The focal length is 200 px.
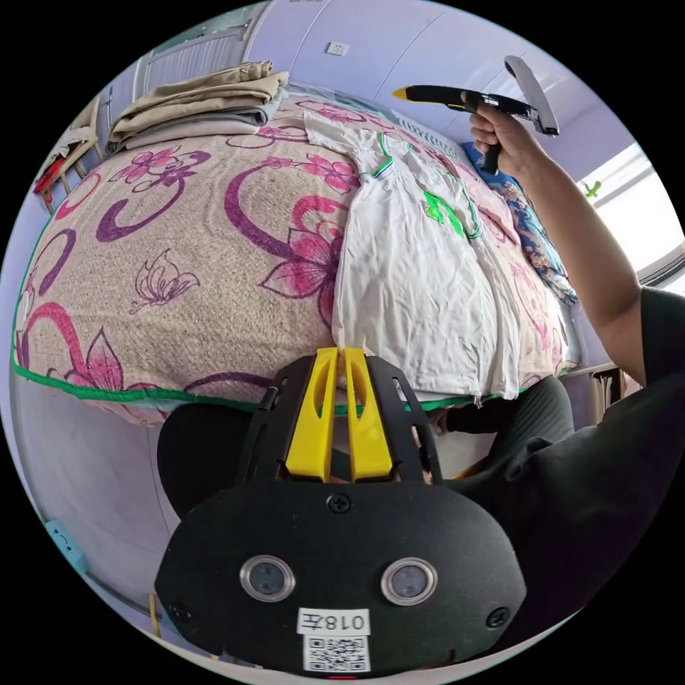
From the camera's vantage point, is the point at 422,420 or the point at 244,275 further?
the point at 244,275

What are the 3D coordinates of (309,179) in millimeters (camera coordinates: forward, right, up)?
(273, -63, 297)

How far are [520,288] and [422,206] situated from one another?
1.559ft

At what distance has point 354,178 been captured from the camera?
33.1 centimetres

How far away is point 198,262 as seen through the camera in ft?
0.56

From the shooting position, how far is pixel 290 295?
0.686 feet

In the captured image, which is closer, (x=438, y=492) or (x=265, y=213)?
(x=438, y=492)

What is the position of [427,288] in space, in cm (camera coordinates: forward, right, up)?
(29.4, 13.1, 9.7)

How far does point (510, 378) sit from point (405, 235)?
383 mm

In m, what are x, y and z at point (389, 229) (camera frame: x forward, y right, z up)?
(0.306, 0.076, 0.207)

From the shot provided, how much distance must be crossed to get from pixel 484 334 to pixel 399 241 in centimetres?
24.2

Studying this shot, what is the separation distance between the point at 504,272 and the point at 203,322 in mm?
674

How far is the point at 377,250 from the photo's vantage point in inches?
10.87

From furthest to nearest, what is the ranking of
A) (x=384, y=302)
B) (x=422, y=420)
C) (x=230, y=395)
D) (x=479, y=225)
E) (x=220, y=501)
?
(x=479, y=225)
(x=384, y=302)
(x=230, y=395)
(x=422, y=420)
(x=220, y=501)

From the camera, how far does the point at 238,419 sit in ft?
0.67

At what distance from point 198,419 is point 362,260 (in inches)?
11.28

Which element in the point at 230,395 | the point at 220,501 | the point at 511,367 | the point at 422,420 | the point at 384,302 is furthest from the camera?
the point at 511,367

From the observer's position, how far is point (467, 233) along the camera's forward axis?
17.18 inches

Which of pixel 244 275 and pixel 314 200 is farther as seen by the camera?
pixel 314 200

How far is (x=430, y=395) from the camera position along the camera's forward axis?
0.963ft

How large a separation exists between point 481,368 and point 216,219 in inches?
19.65

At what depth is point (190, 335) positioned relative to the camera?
0.530ft

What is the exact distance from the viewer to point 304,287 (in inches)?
8.51
